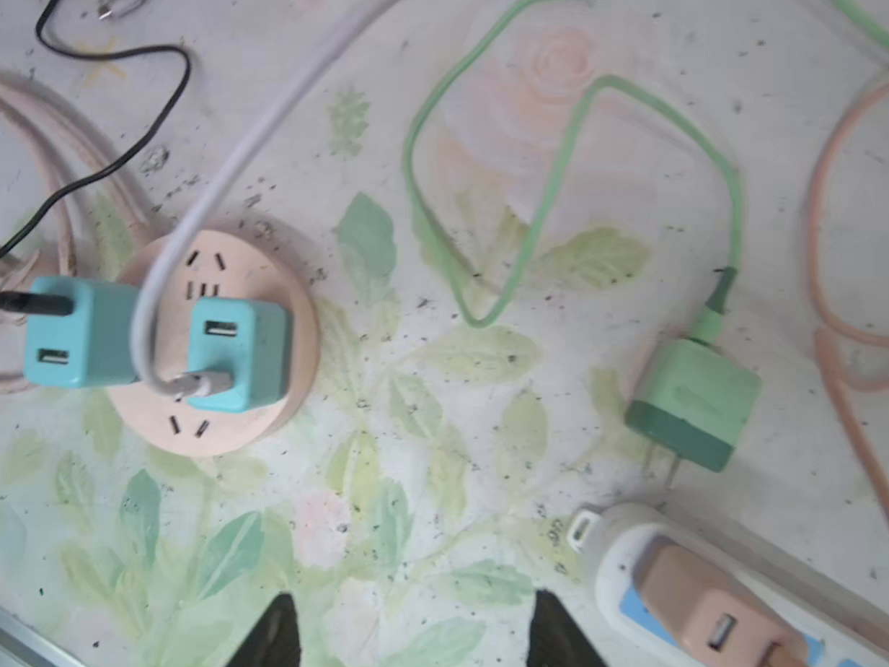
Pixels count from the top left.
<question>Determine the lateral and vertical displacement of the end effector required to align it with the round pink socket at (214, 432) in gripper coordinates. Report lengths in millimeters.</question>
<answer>91 to the left and 50 down</answer>
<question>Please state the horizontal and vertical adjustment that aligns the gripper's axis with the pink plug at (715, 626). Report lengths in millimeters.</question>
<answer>106 to the right and 70 down</answer>
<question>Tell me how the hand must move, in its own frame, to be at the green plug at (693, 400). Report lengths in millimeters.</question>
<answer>126 to the right, 30 down and 117 forward</answer>
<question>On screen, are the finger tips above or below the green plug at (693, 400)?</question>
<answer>below</answer>
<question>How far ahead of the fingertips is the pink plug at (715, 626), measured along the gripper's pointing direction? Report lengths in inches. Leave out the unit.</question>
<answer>1.8</answer>
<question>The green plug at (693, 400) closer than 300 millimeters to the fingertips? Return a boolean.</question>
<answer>true</answer>
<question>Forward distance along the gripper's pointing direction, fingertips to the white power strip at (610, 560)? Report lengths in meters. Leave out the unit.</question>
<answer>0.089</answer>
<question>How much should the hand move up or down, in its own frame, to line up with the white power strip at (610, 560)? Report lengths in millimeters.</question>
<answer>90 down</answer>
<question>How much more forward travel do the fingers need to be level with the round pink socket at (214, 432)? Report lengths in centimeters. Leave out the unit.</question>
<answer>12.5</answer>
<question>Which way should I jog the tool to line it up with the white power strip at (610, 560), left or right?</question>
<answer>right</answer>
